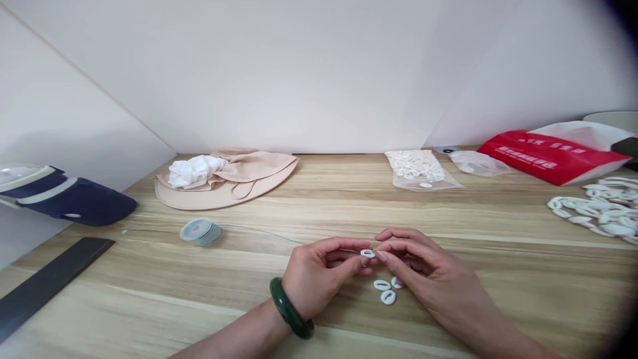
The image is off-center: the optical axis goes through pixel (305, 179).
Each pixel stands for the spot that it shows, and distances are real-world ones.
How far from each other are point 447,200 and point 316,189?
24.6cm

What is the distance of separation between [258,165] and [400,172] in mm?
351

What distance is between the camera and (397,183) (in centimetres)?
31.5

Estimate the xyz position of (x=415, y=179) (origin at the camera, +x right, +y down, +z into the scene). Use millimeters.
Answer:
(235, 1, 333)

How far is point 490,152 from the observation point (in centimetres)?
34.8

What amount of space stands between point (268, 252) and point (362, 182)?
0.26m

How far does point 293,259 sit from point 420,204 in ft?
0.85

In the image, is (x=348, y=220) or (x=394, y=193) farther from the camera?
(x=394, y=193)

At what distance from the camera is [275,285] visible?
16.5cm

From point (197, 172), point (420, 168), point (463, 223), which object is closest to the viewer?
point (463, 223)

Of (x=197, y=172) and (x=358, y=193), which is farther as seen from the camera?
(x=197, y=172)

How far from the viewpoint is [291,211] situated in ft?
1.02

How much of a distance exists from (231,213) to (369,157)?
0.39 meters

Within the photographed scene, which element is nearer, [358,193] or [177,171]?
[358,193]

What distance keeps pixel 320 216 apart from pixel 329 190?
0.08 meters

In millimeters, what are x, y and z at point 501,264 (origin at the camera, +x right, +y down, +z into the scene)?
(255, 147, 202)

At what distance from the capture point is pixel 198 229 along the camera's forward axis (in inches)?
10.19

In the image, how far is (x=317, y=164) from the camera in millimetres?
425

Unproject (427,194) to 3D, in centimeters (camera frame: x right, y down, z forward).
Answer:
(23.6, 3.8, 30.2)

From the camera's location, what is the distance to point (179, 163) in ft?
1.26

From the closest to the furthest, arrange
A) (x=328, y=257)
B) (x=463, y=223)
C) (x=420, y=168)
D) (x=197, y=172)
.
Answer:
(x=328, y=257), (x=463, y=223), (x=420, y=168), (x=197, y=172)

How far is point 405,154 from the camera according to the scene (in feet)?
1.22

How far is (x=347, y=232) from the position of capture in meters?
0.26
